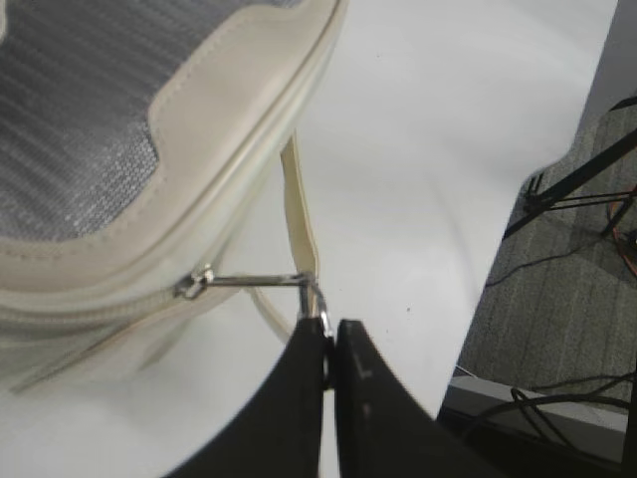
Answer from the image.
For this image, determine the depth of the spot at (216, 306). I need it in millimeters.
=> I'd estimate 246 millimetres.
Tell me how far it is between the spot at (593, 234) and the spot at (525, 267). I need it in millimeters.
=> Estimated: 263 millimetres.
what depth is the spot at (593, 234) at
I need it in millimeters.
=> Roughly 1371 millimetres.
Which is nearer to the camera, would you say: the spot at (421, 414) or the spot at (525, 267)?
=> The spot at (421, 414) is nearer.
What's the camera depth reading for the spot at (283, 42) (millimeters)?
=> Looks like 142 millimetres.
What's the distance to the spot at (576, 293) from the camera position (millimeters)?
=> Roughly 1282 millimetres from the viewpoint.
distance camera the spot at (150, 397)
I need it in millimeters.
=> Approximately 222 millimetres.
